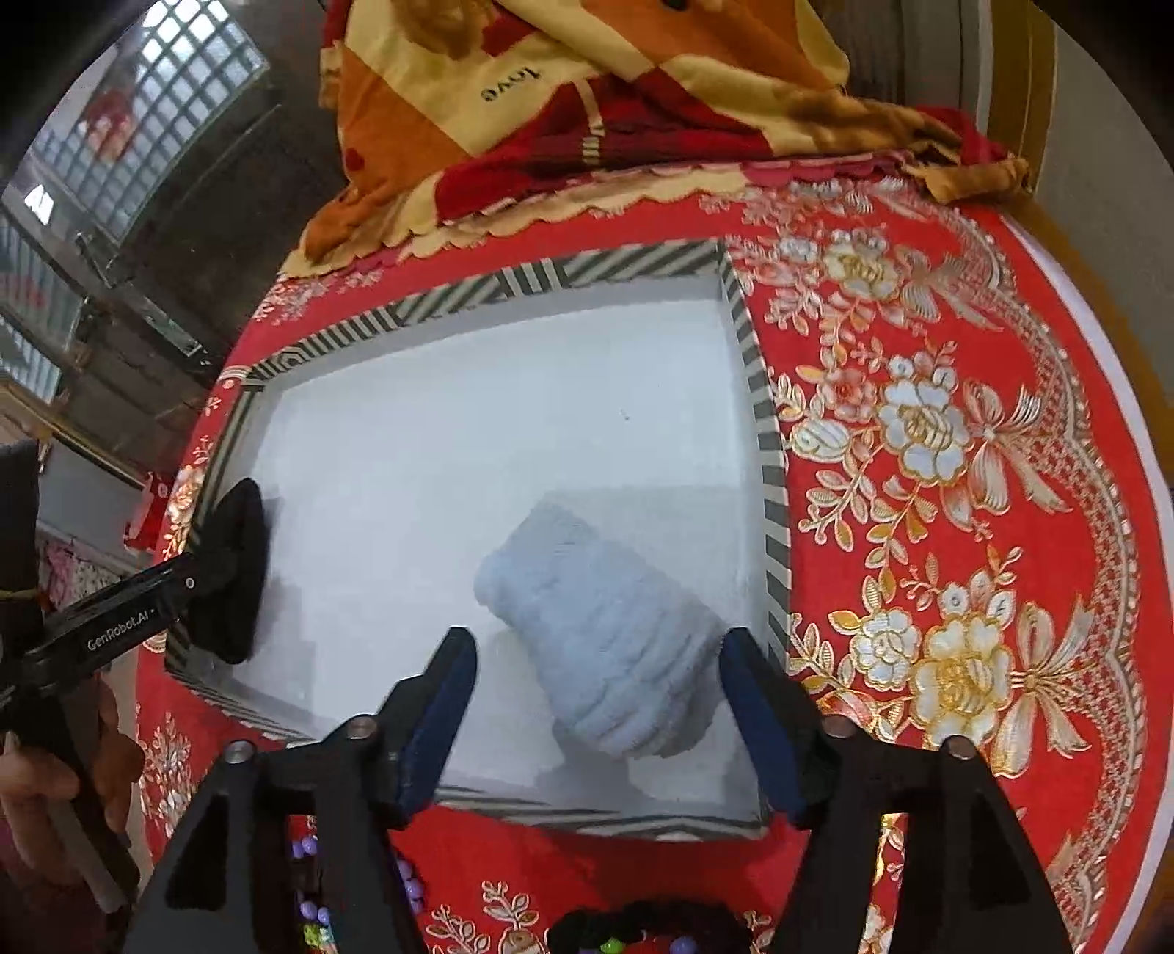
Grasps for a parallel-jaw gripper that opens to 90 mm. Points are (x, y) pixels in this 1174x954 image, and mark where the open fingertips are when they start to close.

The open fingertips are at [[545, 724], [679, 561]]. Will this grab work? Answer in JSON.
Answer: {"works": true}

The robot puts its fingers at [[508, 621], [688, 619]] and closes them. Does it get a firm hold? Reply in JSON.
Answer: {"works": false, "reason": "too_narrow"}

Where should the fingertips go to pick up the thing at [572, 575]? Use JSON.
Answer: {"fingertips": [[533, 711], [665, 547]]}

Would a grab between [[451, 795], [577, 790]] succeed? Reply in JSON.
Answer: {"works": false, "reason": "finger_hits_object"}

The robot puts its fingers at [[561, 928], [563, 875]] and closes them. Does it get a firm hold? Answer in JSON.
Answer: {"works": false, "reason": "misses"}

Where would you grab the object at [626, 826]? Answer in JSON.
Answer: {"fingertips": [[591, 769], [591, 839]]}

